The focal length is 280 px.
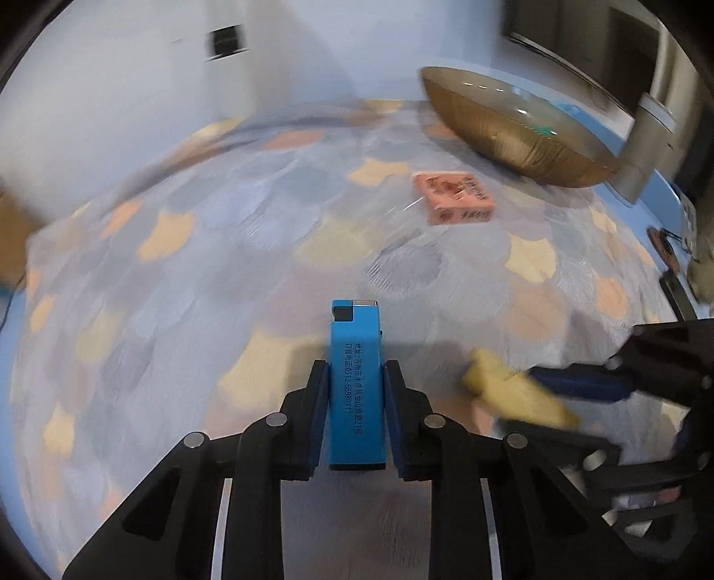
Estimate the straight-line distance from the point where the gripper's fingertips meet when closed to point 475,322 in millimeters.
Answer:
73

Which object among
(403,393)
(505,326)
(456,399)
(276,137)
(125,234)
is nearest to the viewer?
(403,393)

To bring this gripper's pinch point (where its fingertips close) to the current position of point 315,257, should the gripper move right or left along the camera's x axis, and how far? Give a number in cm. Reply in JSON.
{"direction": "left", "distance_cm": 2.3}

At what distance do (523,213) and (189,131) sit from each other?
377 mm

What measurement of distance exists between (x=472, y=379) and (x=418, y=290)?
0.203ft

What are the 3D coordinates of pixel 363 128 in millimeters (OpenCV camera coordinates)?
(11, -179, 251)

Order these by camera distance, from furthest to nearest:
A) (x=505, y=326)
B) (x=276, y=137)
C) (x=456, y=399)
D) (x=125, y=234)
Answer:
(x=276, y=137)
(x=125, y=234)
(x=505, y=326)
(x=456, y=399)

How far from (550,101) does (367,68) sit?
11.47 inches

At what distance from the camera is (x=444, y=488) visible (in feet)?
0.167

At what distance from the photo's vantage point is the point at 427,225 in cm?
18.3

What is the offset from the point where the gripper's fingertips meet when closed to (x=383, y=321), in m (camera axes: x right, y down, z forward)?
(0.016, -0.023, 0.013)

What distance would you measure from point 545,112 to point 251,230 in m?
0.439

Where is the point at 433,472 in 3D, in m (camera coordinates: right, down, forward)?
(0.023, 0.050, 0.064)

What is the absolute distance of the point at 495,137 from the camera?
180 millimetres

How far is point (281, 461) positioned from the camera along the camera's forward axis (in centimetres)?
6.5

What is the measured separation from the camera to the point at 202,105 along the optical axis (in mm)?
229

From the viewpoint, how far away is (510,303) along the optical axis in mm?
150

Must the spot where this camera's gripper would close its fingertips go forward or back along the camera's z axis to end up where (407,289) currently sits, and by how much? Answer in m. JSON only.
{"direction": "forward", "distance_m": 0.024}

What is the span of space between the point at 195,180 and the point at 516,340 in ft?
0.877

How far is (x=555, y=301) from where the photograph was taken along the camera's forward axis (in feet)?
0.493

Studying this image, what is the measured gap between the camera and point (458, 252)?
0.559ft

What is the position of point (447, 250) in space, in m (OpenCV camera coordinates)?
(0.062, -0.031, 0.171)

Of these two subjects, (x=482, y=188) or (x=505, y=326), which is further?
(x=482, y=188)

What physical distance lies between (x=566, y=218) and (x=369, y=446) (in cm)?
26.5

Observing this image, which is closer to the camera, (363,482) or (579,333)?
(363,482)

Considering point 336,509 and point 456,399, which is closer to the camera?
point 336,509

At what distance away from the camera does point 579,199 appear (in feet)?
0.741
